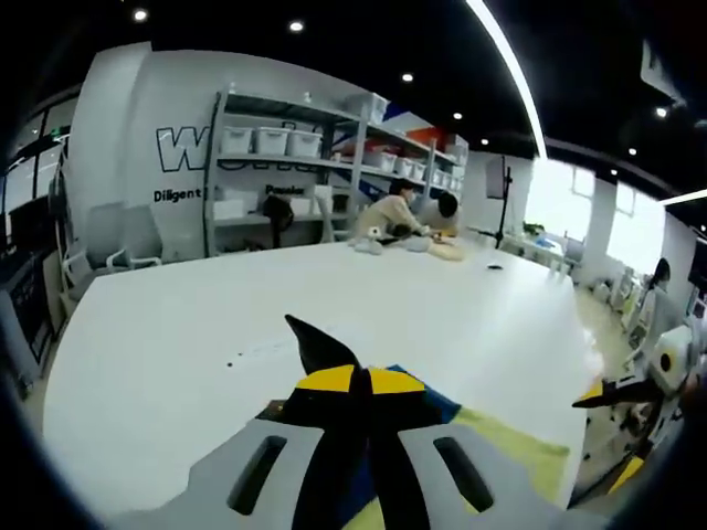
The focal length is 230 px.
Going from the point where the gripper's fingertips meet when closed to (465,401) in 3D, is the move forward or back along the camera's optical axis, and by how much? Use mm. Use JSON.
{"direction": "forward", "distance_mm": 196}

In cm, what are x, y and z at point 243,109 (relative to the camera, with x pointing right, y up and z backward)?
(-113.6, 152.7, -173.2)

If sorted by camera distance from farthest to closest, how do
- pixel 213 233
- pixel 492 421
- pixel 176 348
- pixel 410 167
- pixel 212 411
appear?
pixel 410 167, pixel 213 233, pixel 176 348, pixel 492 421, pixel 212 411

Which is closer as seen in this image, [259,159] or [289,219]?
[259,159]

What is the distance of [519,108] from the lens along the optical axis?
2.646 meters

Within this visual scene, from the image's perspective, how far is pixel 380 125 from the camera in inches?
95.85

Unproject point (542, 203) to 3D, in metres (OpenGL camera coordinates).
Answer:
(4.250, 1.409, -4.040)

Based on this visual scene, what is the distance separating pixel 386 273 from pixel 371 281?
4.20 inches

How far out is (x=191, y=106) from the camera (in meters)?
1.471

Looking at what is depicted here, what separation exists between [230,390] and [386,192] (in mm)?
3663

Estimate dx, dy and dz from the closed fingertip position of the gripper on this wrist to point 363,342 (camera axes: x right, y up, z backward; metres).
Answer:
(0.013, -0.110, -0.339)

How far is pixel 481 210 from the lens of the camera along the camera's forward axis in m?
4.893

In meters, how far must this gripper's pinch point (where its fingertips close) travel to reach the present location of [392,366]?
0.315

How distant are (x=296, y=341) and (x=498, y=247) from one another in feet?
6.652

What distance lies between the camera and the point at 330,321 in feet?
1.718

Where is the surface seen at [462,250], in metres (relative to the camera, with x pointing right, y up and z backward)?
(0.653, 0.093, -1.379)

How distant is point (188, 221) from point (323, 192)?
1461 millimetres

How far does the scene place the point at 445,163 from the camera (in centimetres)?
411.9

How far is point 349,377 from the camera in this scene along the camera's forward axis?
9.2 cm

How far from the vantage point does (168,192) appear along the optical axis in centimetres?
164.5

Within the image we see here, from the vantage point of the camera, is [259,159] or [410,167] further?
[410,167]

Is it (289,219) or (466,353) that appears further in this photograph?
(289,219)

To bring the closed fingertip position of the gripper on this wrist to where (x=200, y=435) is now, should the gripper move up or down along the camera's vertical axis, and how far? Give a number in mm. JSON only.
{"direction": "down", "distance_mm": 178}

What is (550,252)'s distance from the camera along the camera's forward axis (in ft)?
7.200

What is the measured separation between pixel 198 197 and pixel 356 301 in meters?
2.199

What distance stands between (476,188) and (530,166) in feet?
5.192

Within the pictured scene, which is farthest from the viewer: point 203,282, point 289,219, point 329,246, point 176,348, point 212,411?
point 289,219
